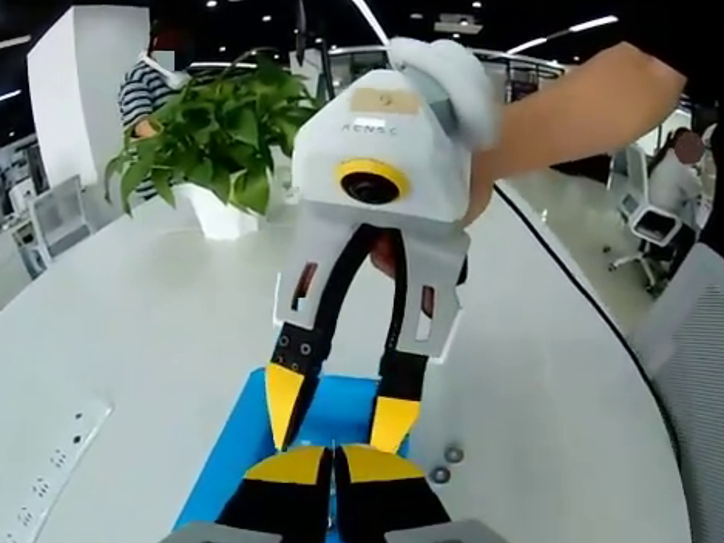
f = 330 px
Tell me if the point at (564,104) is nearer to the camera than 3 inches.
nope
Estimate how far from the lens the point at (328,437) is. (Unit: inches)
approximately 9.2 inches
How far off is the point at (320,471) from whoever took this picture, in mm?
approximately 86 millimetres
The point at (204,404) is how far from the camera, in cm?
approximately 26.0 centimetres
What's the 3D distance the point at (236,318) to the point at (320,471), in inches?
approximately 12.6 inches
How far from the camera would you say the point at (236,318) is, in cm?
approximately 37.4 centimetres
